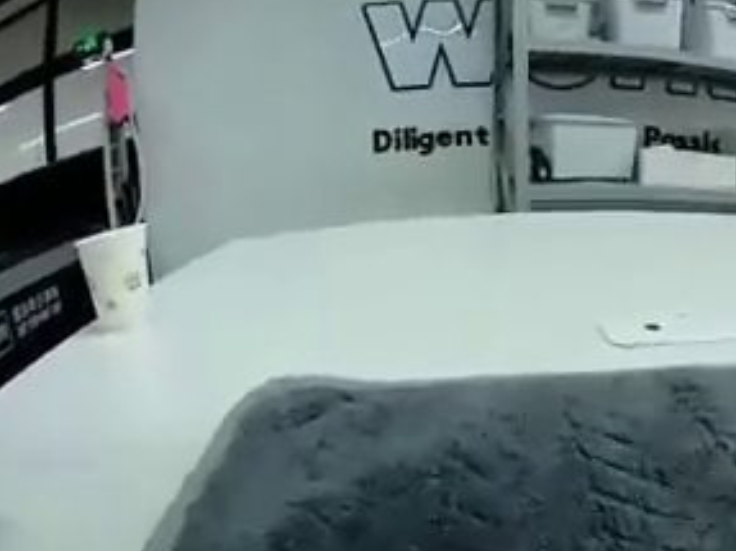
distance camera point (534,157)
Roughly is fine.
7 ft
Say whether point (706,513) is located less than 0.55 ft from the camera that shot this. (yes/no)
yes
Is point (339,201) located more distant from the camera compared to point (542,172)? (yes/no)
yes
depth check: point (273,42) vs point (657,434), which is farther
point (273,42)
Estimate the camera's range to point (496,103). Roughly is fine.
8 ft
